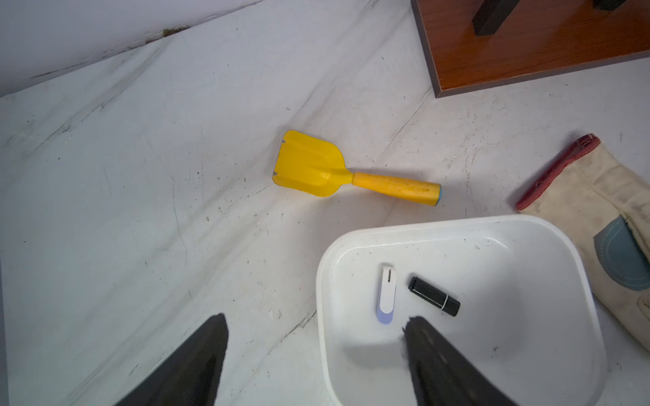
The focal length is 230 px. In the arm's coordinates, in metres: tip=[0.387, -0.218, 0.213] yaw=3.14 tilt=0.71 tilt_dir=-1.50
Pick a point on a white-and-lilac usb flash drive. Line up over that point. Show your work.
White-and-lilac usb flash drive: at (387, 293)
Spot straight below the gripper: (330, 283)
Gap right in the picture: about 0.066 m
Gap up in the picture: about -0.011 m
Picture right, in the arm's axes = (cos(yaw), sin(yaw)) = (cos(3.14), sin(3.14)) = (-1.000, 0.002)
Picture up, in the arm's axes = (-sin(yaw), cos(yaw)) = (-0.002, -1.000)
Move = gap right * picture right + gap up * picture up = 0.066 * (-1.000, 0.002) + (-0.011) * (-0.002, -1.000) = (-0.066, 0.011) m
Goal = tip + move = (0.387, -0.218) + (-0.066, 0.011) = (0.321, -0.207) m
Distance to move = sqrt((-0.066)^2 + 0.011^2) = 0.067 m
Already lined up (within 0.02 m)? 0.067 >= 0.02, so no
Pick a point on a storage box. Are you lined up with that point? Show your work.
Storage box: at (320, 302)
Spot straight below the gripper: (330, 283)
Gap right in the picture: about -0.009 m
Gap up in the picture: about -0.011 m
Picture right, in the arm's axes = (cos(yaw), sin(yaw)) = (cos(3.14), sin(3.14)) = (-1.000, 0.002)
Picture up, in the arm's axes = (-sin(yaw), cos(yaw)) = (-0.002, -1.000)
Move = gap right * picture right + gap up * picture up = -0.009 * (-1.000, 0.002) + (-0.011) * (-0.002, -1.000) = (0.009, 0.011) m
Goal = tip + move = (0.387, -0.218) + (0.009, 0.011) = (0.396, -0.207) m
Distance to move = sqrt(0.009^2 + 0.011^2) = 0.014 m
Lined up (within 0.02 m)? 0.014 < 0.02, so yes
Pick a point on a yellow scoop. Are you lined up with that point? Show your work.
Yellow scoop: at (316, 168)
Spot straight below the gripper: (330, 283)
Gap right in the picture: about -0.016 m
Gap up in the picture: about 0.131 m
Picture right, in the arm's axes = (cos(yaw), sin(yaw)) = (cos(3.14), sin(3.14)) = (-1.000, 0.002)
Picture up, in the arm's axes = (-sin(yaw), cos(yaw)) = (-0.002, -1.000)
Move = gap right * picture right + gap up * picture up = -0.016 * (-1.000, 0.002) + 0.131 * (-0.002, -1.000) = (0.016, -0.131) m
Goal = tip + move = (0.387, -0.218) + (0.016, -0.131) = (0.403, -0.349) m
Distance to move = sqrt(0.016^2 + (-0.131)^2) = 0.132 m
Lined up (within 0.02 m)? 0.132 >= 0.02, so no
